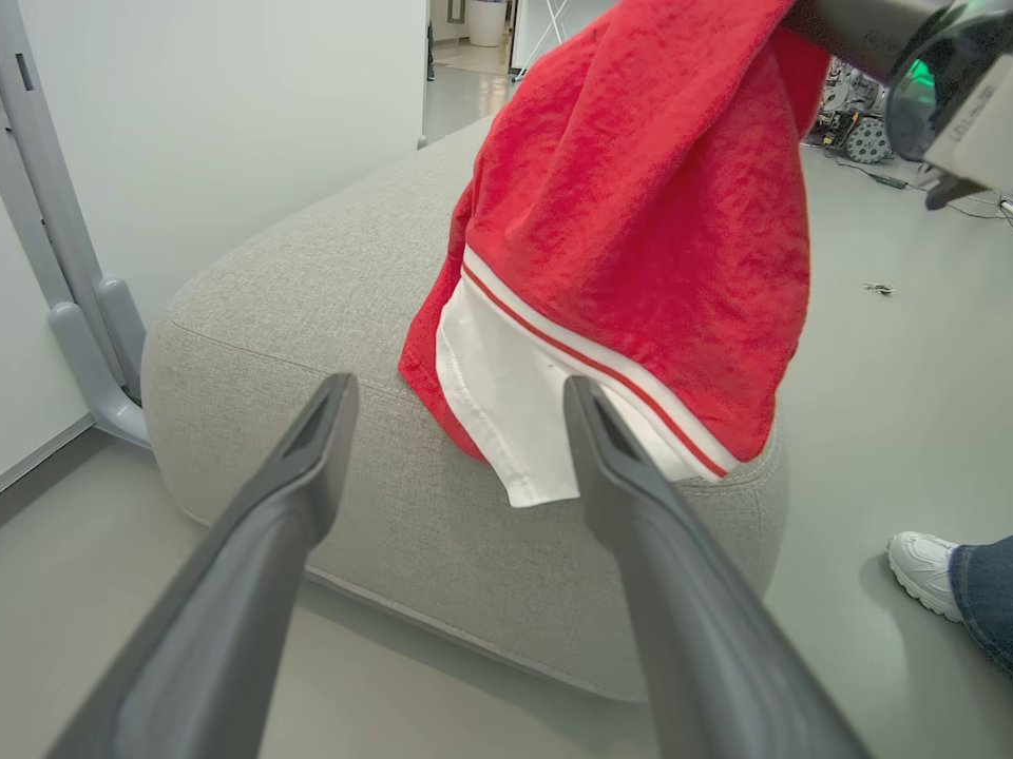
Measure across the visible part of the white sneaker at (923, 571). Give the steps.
Physical size ~ 9.2 cm
Opposite edges: (921, 532), (926, 607)
Size in pixels = sqrt((926 - 921)**2 + (607 - 532)**2) = 75 px
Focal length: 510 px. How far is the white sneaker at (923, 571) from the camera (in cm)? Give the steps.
Distance = focal length * physical size / size in pixels = 510 * 9.2 / 75 = 62.6 cm
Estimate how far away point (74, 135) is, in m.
0.57
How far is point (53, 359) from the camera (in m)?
0.62
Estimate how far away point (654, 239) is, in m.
0.21
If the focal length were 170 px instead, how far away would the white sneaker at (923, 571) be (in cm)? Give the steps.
Distance = focal length * physical size / size in pixels = 170 * 9.2 / 75 = 20.9 cm
